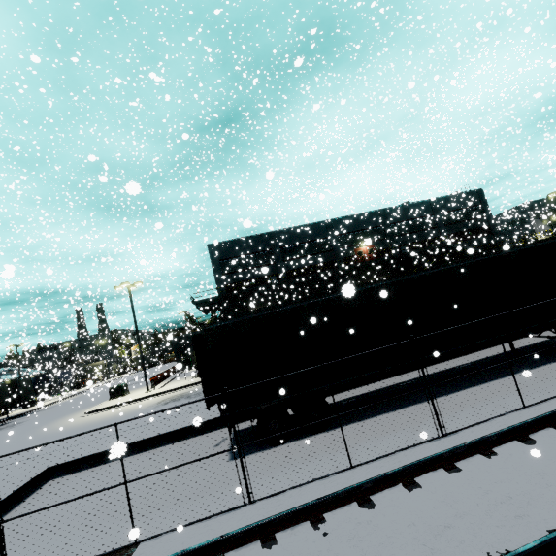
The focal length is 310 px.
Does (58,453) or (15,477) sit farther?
(58,453)

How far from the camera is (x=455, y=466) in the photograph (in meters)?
5.10

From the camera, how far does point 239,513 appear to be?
5429 millimetres

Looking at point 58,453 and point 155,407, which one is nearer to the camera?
point 58,453

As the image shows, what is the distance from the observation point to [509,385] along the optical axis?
944 cm

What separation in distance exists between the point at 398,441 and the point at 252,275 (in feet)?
110

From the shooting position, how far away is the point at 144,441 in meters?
11.9

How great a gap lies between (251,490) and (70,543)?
3.81 meters

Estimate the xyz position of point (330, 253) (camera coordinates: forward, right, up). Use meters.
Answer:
(41.72, 6.94, 3.23)

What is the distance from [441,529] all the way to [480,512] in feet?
1.96

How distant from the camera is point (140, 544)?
528 centimetres

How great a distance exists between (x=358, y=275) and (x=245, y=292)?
15.8m

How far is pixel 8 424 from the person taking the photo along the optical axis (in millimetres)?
32618

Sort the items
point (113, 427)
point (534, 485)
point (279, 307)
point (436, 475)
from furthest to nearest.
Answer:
1. point (113, 427)
2. point (279, 307)
3. point (436, 475)
4. point (534, 485)

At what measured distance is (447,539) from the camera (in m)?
3.76

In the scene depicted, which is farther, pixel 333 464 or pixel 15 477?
pixel 15 477

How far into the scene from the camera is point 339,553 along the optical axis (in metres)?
3.93

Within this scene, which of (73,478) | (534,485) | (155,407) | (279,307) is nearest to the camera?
(534,485)

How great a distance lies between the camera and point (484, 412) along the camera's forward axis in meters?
7.26

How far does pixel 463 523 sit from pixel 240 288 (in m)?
36.0

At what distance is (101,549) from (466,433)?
23.8 ft

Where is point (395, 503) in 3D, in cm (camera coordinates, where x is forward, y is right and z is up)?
(460, 173, -333)

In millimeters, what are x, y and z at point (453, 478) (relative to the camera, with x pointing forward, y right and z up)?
(4848, 2714, -3115)
